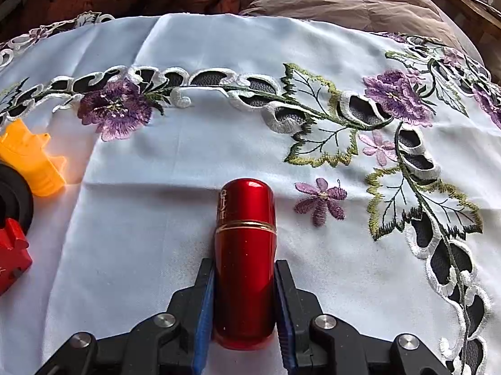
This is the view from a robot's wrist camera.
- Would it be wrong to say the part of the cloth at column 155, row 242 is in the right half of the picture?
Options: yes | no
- yes
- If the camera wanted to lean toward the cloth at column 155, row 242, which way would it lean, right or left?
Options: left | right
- left
